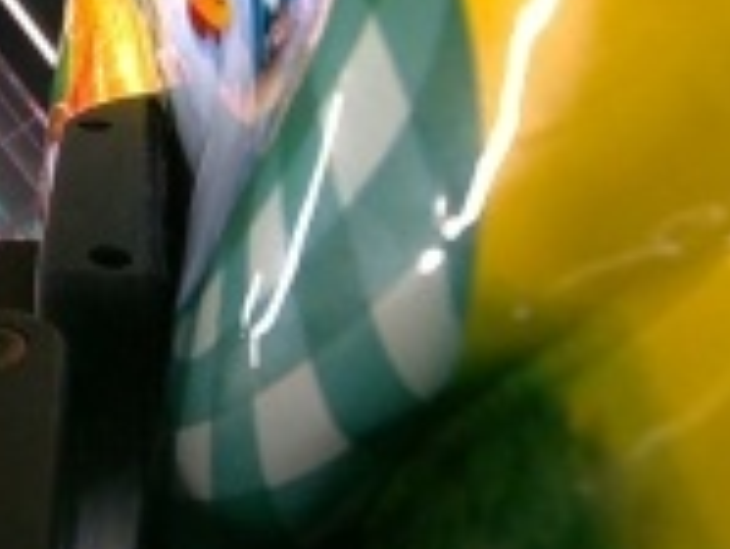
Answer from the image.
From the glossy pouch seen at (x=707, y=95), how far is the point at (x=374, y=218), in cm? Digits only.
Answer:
1.9
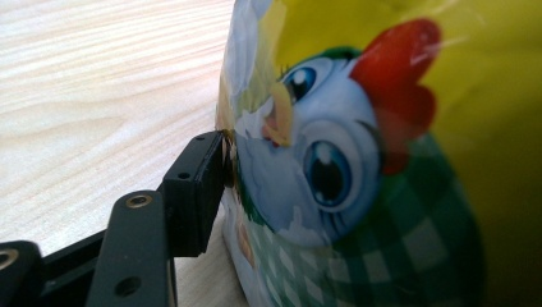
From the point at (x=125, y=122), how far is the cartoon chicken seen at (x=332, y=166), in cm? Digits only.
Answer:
12.2
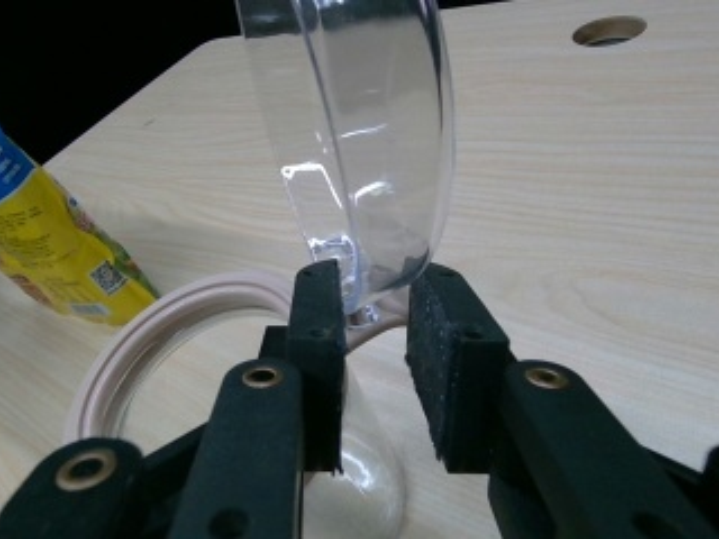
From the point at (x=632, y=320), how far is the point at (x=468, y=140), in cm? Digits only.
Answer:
17.2
